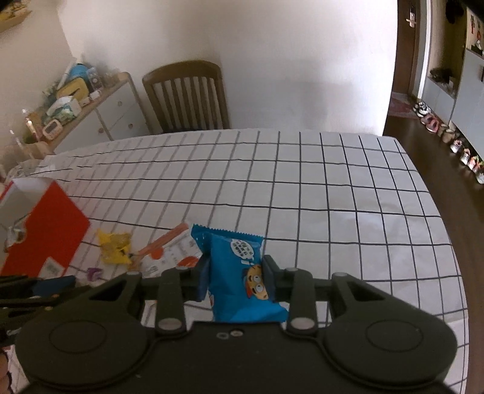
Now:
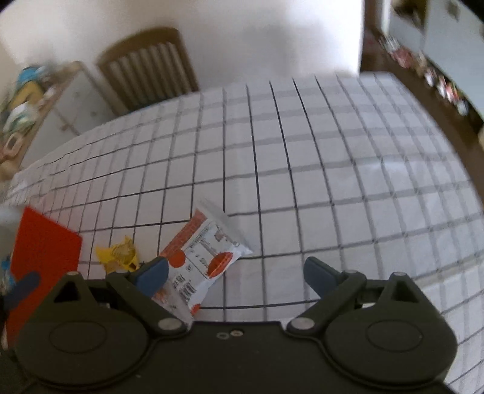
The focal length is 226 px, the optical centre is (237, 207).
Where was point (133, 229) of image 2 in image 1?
[133, 226]
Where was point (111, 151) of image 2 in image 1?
[134, 161]
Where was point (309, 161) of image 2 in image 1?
[290, 202]
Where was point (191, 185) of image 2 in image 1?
[188, 204]
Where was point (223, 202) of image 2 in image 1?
[208, 221]
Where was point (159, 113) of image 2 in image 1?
[182, 140]
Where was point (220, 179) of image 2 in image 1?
[212, 204]
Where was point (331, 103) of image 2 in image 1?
[327, 156]
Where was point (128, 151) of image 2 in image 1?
[148, 165]
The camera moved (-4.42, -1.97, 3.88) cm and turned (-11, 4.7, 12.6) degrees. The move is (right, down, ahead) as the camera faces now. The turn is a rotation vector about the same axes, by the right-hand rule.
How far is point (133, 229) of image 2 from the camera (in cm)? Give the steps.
Match in image 1: (133, 226)
Lens distortion: too large to triangulate
Depth by eye ≈ 24.8 cm
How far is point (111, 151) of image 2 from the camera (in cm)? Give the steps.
Match in image 1: (134, 161)
Lens distortion: too large to triangulate
Depth by eye ≈ 32.7 cm
